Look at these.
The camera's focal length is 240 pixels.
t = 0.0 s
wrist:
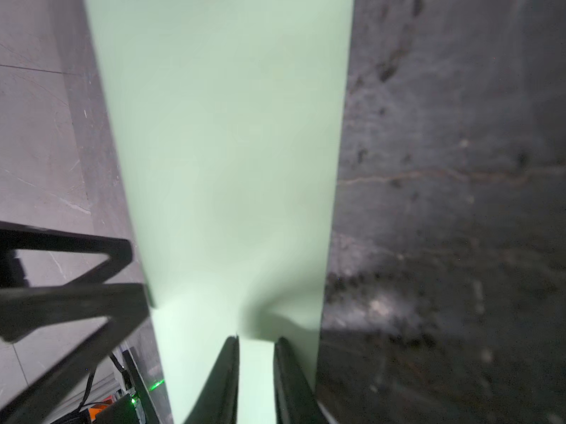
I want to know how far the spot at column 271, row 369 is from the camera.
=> 10.2 cm.
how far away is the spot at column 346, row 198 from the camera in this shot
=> 6.5 cm.
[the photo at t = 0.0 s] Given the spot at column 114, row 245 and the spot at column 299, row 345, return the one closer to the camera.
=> The spot at column 299, row 345.
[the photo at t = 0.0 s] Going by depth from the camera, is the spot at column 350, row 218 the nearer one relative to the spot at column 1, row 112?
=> Yes.
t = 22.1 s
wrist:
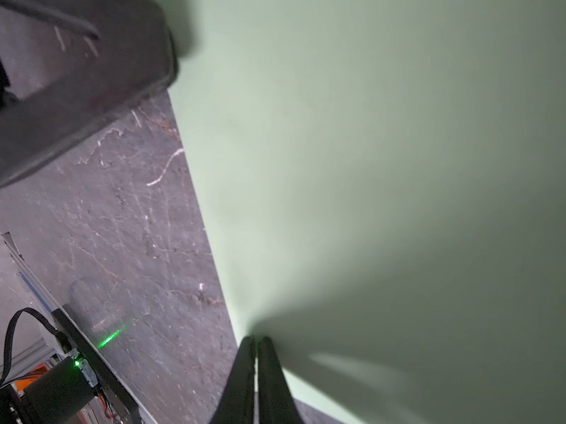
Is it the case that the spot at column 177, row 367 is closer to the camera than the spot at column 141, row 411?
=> Yes.
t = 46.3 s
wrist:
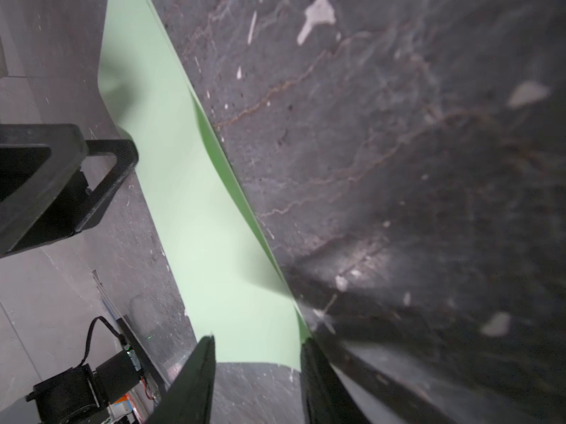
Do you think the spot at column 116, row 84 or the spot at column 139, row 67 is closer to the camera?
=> The spot at column 139, row 67.
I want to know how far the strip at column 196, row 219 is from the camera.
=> 13.1 cm.
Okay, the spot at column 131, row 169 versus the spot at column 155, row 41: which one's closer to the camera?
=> The spot at column 155, row 41.
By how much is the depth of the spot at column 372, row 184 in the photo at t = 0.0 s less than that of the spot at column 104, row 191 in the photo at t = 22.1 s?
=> 6.1 cm.
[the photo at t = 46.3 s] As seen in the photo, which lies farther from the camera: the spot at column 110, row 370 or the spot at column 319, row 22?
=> The spot at column 110, row 370.
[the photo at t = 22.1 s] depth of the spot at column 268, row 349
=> 8.4 cm.
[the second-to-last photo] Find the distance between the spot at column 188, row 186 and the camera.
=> 8.6 cm.
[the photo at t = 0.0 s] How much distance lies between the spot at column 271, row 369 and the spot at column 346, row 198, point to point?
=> 7.9 cm.
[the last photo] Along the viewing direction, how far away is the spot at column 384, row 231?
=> 6.8 cm.
